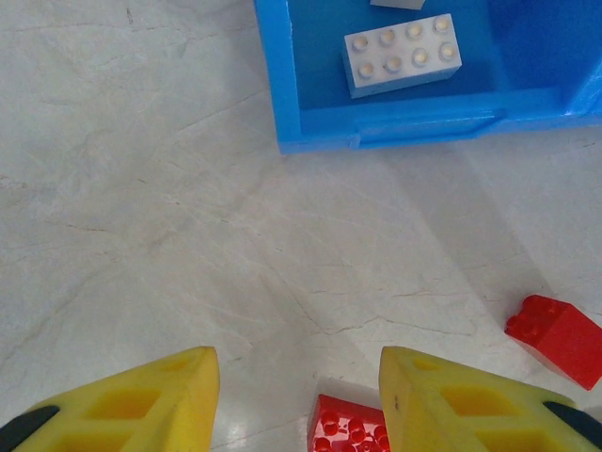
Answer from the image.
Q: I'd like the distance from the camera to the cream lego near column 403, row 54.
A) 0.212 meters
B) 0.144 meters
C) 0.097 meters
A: A
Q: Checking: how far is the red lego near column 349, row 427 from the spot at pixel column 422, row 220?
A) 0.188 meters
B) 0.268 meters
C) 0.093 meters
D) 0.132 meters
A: D
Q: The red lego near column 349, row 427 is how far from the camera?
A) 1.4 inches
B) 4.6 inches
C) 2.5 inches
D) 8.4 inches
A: D
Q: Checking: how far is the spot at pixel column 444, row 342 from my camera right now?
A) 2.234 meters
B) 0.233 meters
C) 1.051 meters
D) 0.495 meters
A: B
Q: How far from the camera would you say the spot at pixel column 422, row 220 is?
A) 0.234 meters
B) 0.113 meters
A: A
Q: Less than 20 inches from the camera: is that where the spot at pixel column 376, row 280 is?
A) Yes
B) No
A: A
